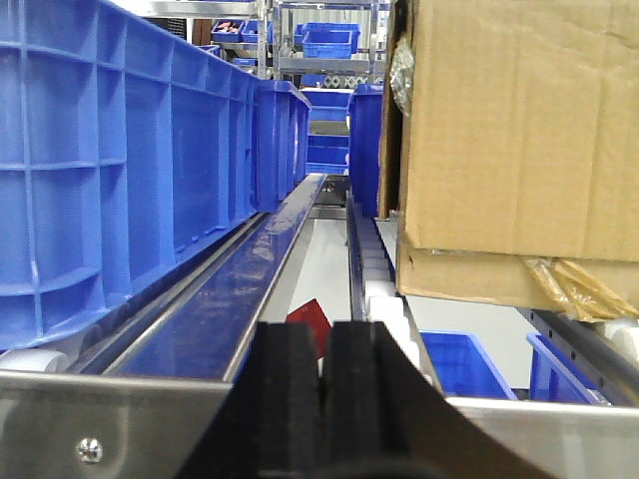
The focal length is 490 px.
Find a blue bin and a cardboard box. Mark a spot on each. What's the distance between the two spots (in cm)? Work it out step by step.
Blue bin: pixel (364, 107), depth ~ 61.1 cm
Cardboard box: pixel (517, 165), depth ~ 29.4 cm
Gap in the image plane ~ 12.6 cm
Depth gap = 61.1 - 29.4 = 31.7 cm
Straight-line distance = sqrt(gap in the image plane**2 + depth gap**2) = sqrt(12.6**2 + 31.7**2) = 34.1 cm
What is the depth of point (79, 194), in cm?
24.1
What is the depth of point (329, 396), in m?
0.09
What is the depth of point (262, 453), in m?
0.07
